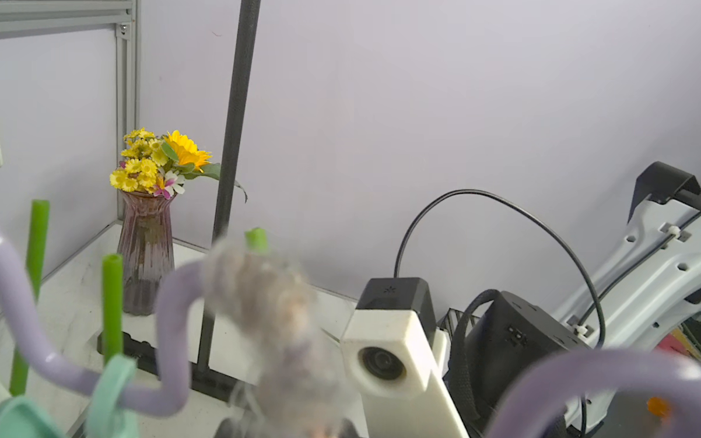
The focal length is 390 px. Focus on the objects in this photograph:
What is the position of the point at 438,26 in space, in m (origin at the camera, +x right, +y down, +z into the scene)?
(0.130, -0.278, 0.637)

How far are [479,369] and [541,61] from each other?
0.54 metres

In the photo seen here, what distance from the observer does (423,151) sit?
720mm

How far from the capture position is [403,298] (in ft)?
0.61

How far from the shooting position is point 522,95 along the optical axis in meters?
0.67

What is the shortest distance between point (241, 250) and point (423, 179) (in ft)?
2.23

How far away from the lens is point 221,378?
526 millimetres

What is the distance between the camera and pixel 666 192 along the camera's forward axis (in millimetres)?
407

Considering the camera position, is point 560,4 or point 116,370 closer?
point 116,370

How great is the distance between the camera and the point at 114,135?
2.313 feet

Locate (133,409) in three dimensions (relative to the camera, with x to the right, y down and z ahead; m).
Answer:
(-0.053, 0.043, 0.088)

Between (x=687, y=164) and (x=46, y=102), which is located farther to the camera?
(x=687, y=164)

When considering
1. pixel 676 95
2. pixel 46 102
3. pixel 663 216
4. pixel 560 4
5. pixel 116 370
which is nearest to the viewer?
pixel 116 370

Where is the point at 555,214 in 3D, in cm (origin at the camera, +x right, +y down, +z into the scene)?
(34.9, -0.7, 75.3)

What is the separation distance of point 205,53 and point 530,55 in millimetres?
529

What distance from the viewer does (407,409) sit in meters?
0.19

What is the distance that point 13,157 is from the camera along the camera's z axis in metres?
0.48

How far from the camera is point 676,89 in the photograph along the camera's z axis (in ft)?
2.17

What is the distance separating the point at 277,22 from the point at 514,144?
43.8cm

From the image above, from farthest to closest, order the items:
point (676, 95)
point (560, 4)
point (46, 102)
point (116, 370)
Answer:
point (676, 95) → point (560, 4) → point (46, 102) → point (116, 370)

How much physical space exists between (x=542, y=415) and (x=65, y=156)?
0.73 metres

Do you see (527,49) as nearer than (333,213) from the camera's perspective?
Yes

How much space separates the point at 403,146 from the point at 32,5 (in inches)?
22.62
